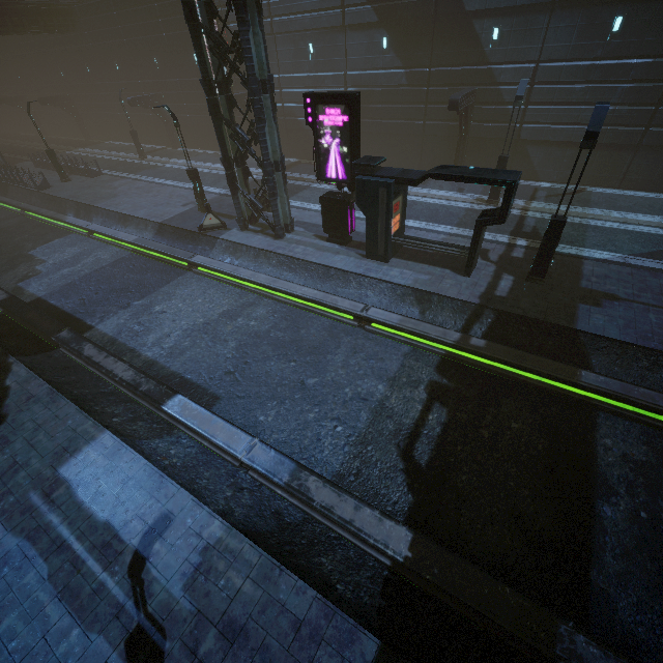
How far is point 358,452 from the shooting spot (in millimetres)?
9141

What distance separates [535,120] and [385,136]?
9594 millimetres

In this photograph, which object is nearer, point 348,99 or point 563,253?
point 348,99

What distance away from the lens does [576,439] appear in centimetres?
901

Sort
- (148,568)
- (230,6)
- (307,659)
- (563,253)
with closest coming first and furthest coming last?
(307,659) < (148,568) < (230,6) < (563,253)

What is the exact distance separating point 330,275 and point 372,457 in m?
8.41

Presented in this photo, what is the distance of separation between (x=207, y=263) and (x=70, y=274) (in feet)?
27.1

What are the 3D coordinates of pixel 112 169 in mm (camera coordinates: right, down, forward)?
(-20375, -15077, 30828)

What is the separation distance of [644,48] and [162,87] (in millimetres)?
37189

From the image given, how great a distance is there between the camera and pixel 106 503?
7.43 metres

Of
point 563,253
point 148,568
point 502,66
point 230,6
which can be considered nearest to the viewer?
point 148,568

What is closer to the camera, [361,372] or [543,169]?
[361,372]

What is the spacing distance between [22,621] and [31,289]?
1664 centimetres

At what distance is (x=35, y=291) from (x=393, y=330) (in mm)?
18070

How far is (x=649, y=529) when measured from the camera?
731 cm

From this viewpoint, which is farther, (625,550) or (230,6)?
(230,6)

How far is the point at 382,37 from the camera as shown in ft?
68.7

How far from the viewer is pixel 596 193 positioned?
62.6 feet

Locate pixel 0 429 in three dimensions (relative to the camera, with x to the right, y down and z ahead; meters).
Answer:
(-9.15, 2.71, 9.16)

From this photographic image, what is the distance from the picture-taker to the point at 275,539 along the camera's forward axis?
7.19 metres

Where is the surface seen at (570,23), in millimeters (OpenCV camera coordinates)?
(11998, -15485, 16656)

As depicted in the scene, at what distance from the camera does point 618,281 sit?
41.0 feet

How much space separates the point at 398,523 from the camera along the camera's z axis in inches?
278
